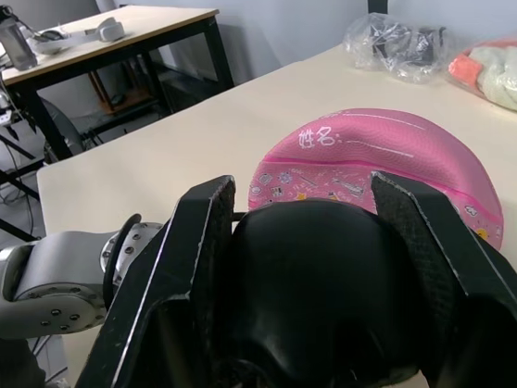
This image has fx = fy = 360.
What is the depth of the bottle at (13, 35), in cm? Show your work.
Real span ≈ 6.7 cm
Edges: (1, 43), (21, 32)
Span in pixels = √((21 - 1)² + (43 - 32)²) = 23 px
Distance from the camera = focal length × real span / span in pixels = 360 × 6.7 / 23 = 104.9 cm
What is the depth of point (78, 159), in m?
0.646
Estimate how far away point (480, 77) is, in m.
0.519
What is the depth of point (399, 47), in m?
0.634
